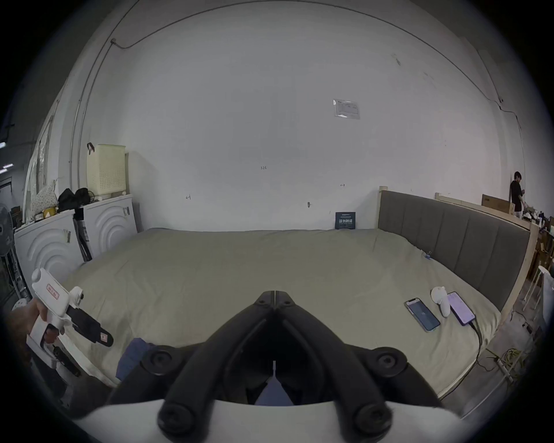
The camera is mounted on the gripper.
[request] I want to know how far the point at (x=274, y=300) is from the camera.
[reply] 93mm
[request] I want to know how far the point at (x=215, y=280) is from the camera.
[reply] 569mm
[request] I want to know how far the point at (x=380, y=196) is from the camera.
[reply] 1135mm
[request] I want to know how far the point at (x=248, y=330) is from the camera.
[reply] 66mm
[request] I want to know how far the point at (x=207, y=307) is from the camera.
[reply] 425mm
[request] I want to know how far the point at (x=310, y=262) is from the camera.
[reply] 709mm
